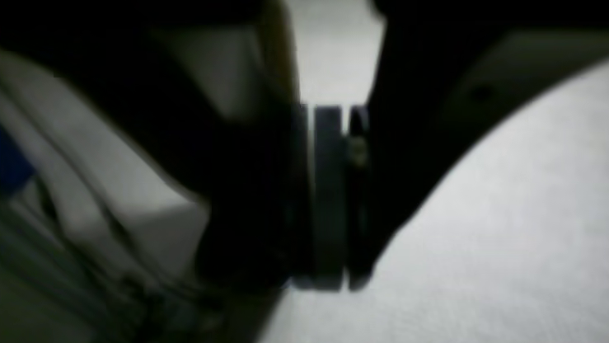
[request] I'd like the distance from the camera to point column 383, row 306.
[reply] 70.8 cm.
[request] Estimate the distance between the camera and point column 578, row 184.
[reply] 80.8 cm.
[request] From the camera, how far is point column 11, row 321?
[reply] 82.7 cm.
[request] How distant is point column 586, row 91 from point column 480, row 192?
[reply] 37.7 cm.
